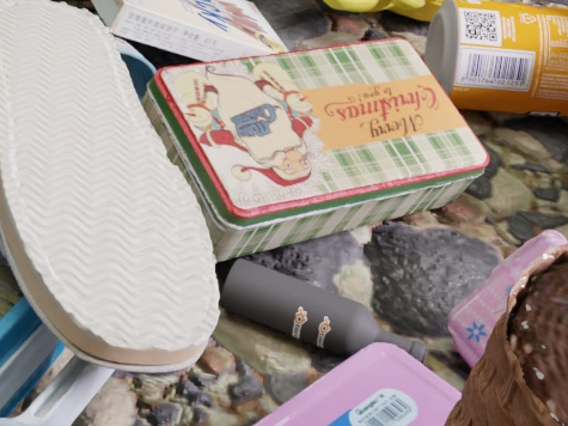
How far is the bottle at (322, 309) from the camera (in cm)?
59.7
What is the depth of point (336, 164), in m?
0.646
